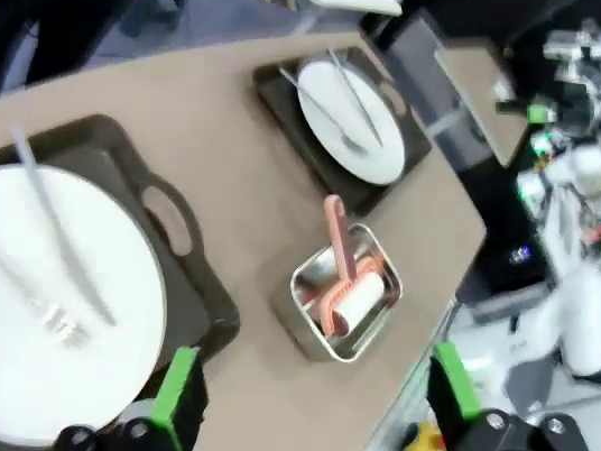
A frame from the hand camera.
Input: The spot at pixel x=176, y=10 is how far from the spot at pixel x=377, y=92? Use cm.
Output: I'd say 150.9 cm.
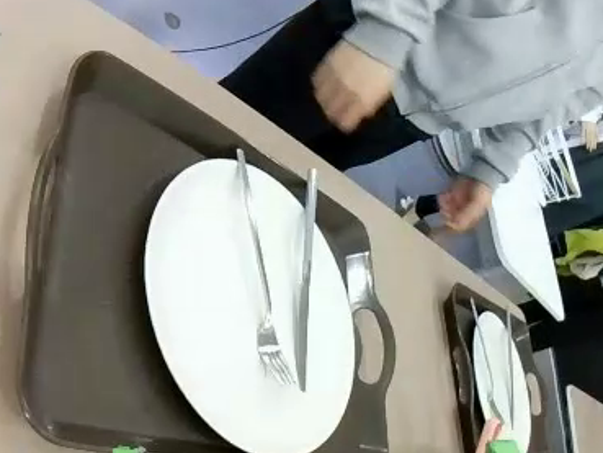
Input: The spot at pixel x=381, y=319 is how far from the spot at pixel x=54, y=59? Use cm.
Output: I'd say 41.8 cm.
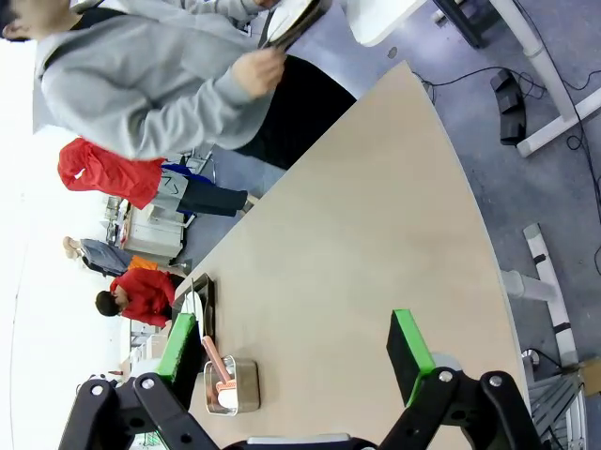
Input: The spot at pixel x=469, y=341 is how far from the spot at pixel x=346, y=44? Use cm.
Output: I'd say 234.2 cm.
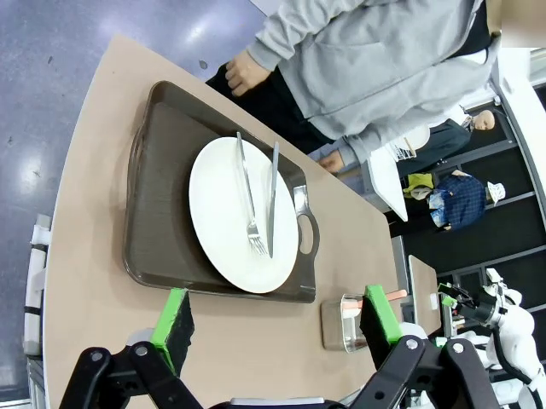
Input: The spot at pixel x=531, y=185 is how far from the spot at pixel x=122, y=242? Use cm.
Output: I'd say 506.7 cm.
